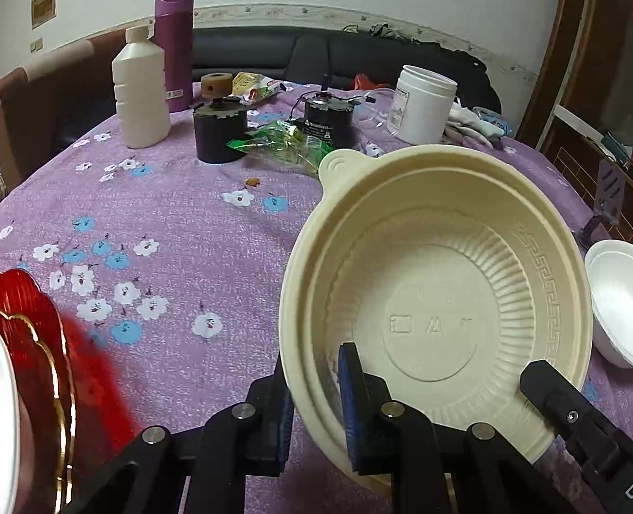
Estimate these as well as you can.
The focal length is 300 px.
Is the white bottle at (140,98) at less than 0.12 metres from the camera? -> no
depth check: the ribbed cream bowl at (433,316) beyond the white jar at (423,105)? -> no
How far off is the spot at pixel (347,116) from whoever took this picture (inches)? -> 12.5 inches
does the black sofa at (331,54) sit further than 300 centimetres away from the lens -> no
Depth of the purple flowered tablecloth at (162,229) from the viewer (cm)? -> 21.7 centimetres
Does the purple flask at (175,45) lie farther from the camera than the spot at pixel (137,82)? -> yes
